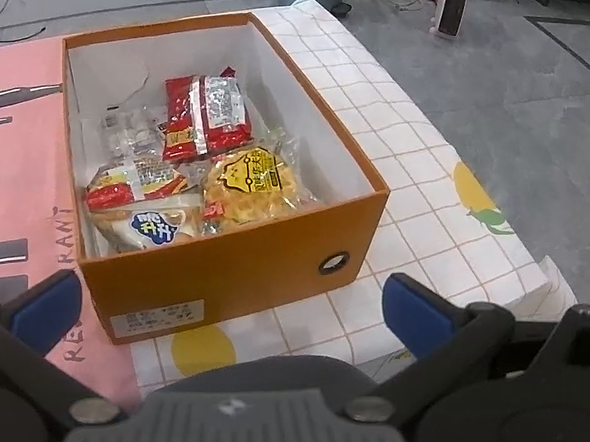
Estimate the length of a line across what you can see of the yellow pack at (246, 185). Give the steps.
Actual span ≈ 8.2 cm
Endpoints: (204, 196), (295, 174)
Span in the image = √((295 − 204)² + (196 − 174)²) = 94 px
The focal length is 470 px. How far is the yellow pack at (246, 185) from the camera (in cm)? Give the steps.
Depth = focal length × actual span / span in the image = 470 × 8.2 / 94 = 41.0 cm
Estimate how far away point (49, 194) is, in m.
0.451
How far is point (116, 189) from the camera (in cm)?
39.5
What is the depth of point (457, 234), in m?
0.425
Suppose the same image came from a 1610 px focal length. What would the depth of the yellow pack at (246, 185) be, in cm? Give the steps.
Depth = focal length × actual span / span in the image = 1610 × 8.2 / 94 = 140.4 cm
